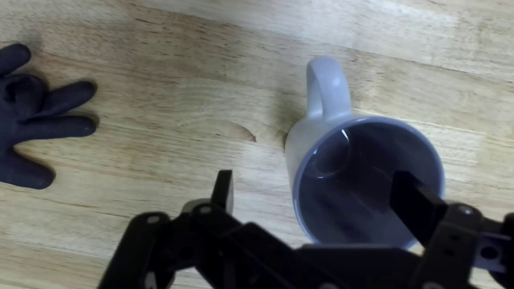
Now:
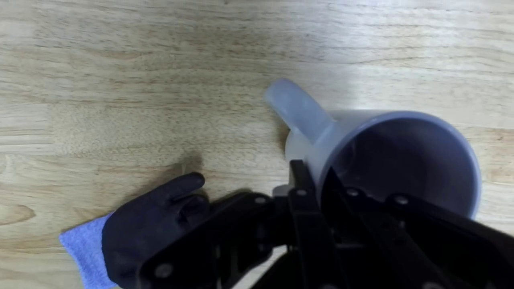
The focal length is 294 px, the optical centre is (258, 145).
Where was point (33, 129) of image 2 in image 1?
out of view
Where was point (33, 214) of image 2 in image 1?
out of view
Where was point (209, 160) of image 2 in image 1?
[50, 42]
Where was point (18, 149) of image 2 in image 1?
out of view
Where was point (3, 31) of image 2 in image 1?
out of view
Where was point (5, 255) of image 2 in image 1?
out of view
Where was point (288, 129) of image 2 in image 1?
[136, 19]
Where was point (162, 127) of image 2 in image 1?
out of view
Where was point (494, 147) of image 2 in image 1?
[347, 68]
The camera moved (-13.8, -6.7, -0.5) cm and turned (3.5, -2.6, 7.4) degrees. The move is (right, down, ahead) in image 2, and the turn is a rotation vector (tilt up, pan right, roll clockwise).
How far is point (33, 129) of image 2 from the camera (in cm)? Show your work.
Match in image 1: out of view, so can't triangulate
Depth by eye: about 28.3 cm
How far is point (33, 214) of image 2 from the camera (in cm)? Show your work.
Match in image 1: out of view, so can't triangulate
Depth by eye: about 29.6 cm
